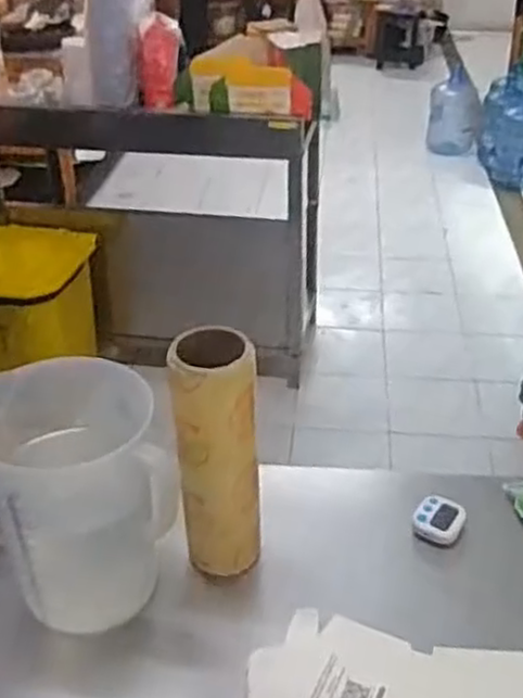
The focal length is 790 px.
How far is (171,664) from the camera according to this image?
0.936 m

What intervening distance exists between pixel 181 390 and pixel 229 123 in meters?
1.533

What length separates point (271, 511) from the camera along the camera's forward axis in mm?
1056

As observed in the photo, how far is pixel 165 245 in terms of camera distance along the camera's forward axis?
2.590m

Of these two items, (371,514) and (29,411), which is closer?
(29,411)

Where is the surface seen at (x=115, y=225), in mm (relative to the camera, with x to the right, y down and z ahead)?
(-492, -420, 2646)

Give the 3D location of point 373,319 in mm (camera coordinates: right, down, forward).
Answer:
(414, -112, 2929)

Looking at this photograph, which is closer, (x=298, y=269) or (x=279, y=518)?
(x=279, y=518)

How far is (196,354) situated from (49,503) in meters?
0.221

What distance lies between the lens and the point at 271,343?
241.1 cm

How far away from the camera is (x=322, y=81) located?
2.251m

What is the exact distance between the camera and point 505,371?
2.546m

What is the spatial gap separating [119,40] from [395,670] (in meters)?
1.866

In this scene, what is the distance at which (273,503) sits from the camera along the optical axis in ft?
3.477

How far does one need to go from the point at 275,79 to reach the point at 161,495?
1.467 meters

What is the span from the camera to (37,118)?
221.4 centimetres

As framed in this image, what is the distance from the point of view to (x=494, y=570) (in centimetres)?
100.5

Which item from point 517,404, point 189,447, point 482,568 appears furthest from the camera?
point 517,404

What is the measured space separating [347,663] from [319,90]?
5.806 feet

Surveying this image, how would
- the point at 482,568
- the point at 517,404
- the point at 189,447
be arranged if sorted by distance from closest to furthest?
1. the point at 189,447
2. the point at 482,568
3. the point at 517,404

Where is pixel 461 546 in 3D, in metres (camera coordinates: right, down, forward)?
(0.257, 0.252, 1.032)

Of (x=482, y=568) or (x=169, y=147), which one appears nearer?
(x=482, y=568)

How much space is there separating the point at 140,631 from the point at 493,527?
0.464m
